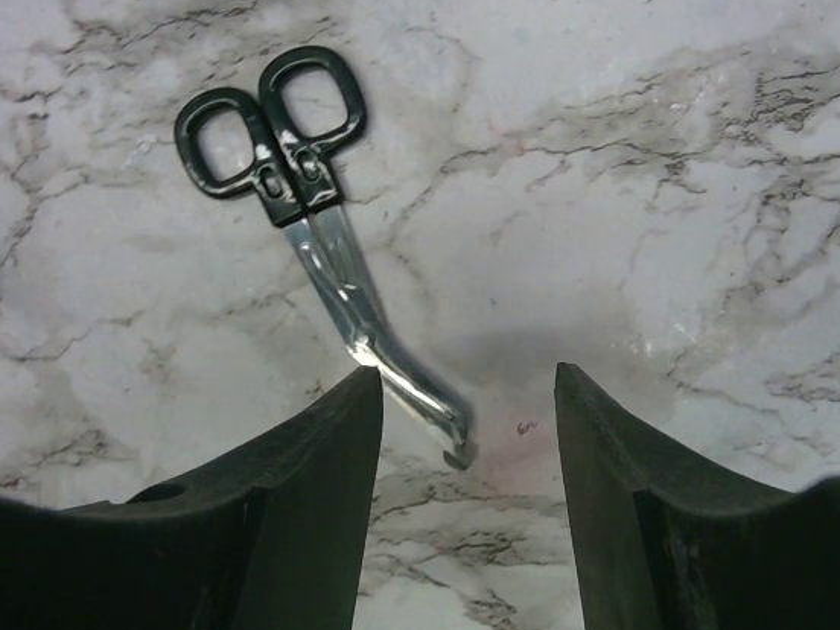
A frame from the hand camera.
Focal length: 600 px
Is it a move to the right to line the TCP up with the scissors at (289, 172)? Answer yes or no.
No
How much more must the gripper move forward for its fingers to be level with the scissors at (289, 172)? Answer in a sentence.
Ignoring sideways offset, the scissors at (289, 172) is ahead of the fingertips along the gripper's axis by 0.073m.
